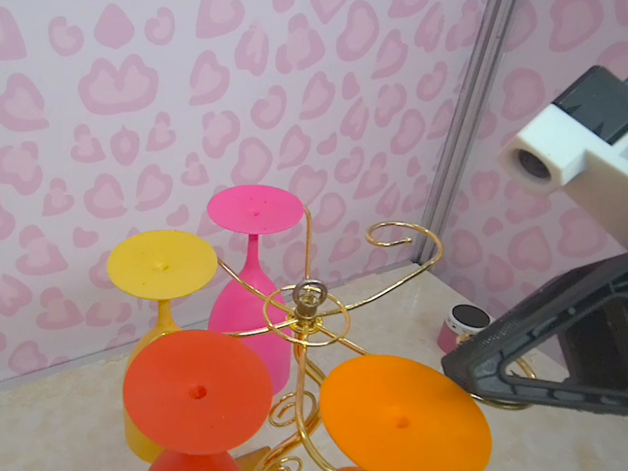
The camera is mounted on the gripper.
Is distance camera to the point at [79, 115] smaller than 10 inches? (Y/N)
N

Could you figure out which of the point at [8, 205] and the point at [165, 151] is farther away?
point at [165, 151]

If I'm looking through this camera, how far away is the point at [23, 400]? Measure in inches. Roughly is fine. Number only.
23

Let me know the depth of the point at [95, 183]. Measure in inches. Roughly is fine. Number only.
24

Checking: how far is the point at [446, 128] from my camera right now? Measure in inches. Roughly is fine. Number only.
38

